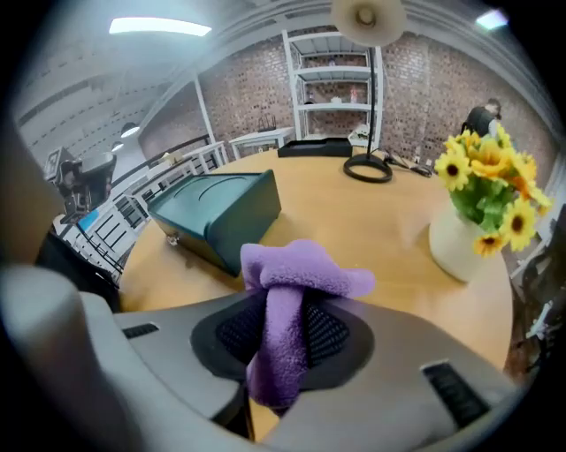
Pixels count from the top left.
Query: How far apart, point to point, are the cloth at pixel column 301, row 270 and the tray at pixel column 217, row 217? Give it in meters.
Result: 0.095
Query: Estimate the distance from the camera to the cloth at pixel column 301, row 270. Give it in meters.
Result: 0.081
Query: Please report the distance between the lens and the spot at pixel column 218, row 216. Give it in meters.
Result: 0.126
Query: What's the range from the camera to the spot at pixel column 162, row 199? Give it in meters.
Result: 0.230
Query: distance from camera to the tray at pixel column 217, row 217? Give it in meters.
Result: 0.125
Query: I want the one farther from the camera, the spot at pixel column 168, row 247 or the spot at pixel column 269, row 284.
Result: spot at pixel column 168, row 247
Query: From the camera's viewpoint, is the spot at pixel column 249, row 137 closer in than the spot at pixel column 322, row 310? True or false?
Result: False
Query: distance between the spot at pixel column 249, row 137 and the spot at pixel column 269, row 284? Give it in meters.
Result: 2.041
